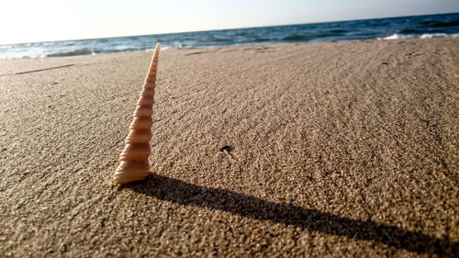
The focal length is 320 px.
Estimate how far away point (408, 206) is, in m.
0.11
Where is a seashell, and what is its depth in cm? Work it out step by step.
Position in the image: (139, 131)
Endpoints: (126, 183), (159, 43)
Size in pixels = sqrt((159 - 126)^2 + (183 - 43)^2) = 144 px
Actual size: about 5.2 cm
Depth = focal length * actual size / size in pixels = 320 * 5.2 / 144 = 11.6 cm
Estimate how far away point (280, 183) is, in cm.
11.6
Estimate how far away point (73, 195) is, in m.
0.11
